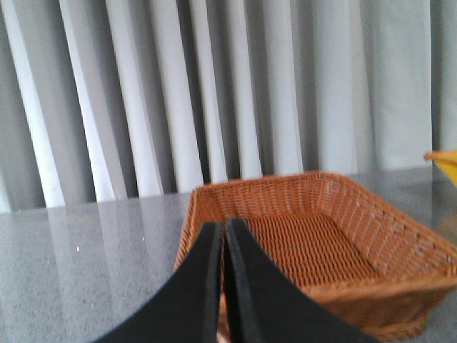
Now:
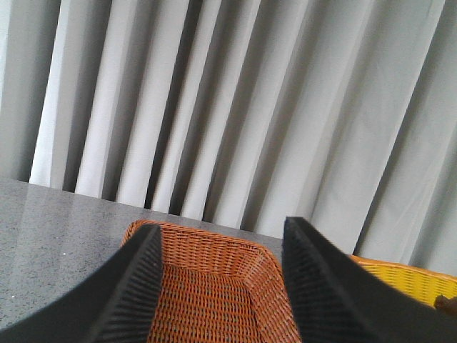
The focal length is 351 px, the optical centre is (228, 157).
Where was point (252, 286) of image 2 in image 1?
[331, 212]
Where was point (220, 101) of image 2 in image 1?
[237, 60]
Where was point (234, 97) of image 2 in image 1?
[249, 52]
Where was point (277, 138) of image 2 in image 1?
[307, 75]
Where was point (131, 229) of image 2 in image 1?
[193, 196]
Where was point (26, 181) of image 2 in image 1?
[94, 201]
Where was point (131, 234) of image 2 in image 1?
[194, 197]
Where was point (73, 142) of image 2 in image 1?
[122, 152]
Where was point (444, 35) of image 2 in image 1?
out of view
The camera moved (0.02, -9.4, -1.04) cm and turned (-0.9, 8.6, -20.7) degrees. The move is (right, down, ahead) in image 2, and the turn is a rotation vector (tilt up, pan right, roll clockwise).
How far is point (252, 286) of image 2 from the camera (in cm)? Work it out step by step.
In image 1: (331, 212)
Lens distortion: small
Corrected for the turn = (331, 212) rotated by (0.9, -8.6, 20.7) degrees = (253, 228)
Shift in y = 228 - 286 = -58 px
Pixels from centre = 228 - 157 = 71 px
Depth = (focal length × move down - pixels from centre × move ahead) / shift = (351 × (-9.4) - 71 × (-1.04)) / (-58) = (-3299.4 - (-73.84)) / (-58) = -3225.56 / (-58) = 55.6 cm
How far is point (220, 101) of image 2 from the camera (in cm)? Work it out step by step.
In image 1: (237, 60)
Lens distortion: small
Corrected for the turn = (237, 60) rotated by (0.9, -8.6, 20.7) degrees = (220, 54)
Shift in y = 54 - 101 = -47 px
Pixels from centre = 54 - 157 = -103 px
Depth = (focal length × move down - pixels from centre × move ahead) / shift = (351 × (-9.4) - (-103) × (-1.04)) / (-47) = (-3299.4 - 107.12) / (-47) = -3406.52 / (-47) = 72.5 cm
